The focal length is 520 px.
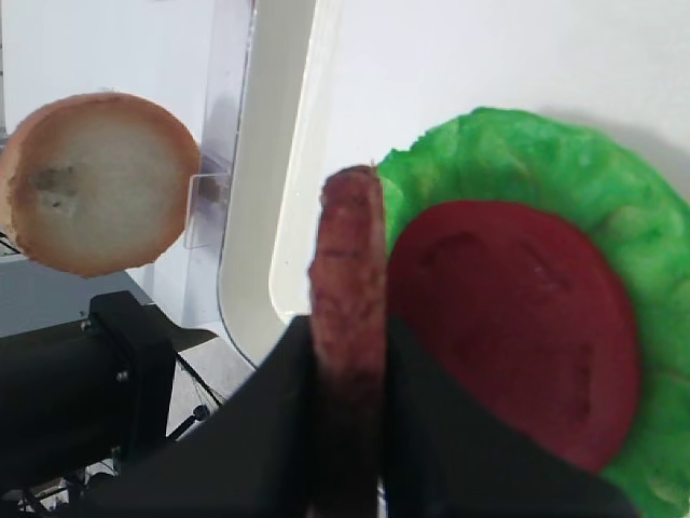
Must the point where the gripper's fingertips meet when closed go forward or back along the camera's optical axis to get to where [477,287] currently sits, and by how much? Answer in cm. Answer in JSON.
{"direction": "forward", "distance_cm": 2.3}

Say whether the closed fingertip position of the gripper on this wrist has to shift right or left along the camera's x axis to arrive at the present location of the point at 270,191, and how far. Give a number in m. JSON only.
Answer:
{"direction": "left", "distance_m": 0.036}

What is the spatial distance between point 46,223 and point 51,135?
0.04 m

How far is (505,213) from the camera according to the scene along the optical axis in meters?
0.14

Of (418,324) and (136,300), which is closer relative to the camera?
(418,324)

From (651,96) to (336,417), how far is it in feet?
0.38

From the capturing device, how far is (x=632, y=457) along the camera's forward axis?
0.13 m

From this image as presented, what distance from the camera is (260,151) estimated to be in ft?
0.78

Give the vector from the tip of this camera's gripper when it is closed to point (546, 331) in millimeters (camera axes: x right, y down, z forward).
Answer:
(50, -3, 10)

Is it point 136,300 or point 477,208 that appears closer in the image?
point 477,208

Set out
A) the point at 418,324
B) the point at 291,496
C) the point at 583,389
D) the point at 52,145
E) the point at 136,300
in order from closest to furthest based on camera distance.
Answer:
the point at 291,496 < the point at 583,389 < the point at 418,324 < the point at 52,145 < the point at 136,300

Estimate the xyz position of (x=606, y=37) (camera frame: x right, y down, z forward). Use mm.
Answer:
(71, -56, 145)

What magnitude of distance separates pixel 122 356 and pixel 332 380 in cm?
34.5

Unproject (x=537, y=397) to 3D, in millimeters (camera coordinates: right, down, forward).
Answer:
(49, 40, 137)

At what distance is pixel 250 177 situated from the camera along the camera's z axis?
9.46 inches

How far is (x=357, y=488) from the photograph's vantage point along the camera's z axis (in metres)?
0.09

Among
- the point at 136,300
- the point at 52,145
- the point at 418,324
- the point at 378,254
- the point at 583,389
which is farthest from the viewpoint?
the point at 136,300

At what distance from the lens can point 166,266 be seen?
1.178 ft

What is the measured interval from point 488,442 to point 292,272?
19.5 cm

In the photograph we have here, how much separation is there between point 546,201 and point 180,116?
241 millimetres

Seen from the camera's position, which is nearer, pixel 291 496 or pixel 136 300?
pixel 291 496

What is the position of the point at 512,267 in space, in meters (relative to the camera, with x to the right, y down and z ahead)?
(0.043, 0.006, 0.137)

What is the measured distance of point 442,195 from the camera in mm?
161

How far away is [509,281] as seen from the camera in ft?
0.45

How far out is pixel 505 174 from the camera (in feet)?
0.48

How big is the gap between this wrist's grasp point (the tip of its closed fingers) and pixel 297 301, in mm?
140

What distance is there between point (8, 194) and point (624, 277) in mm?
235
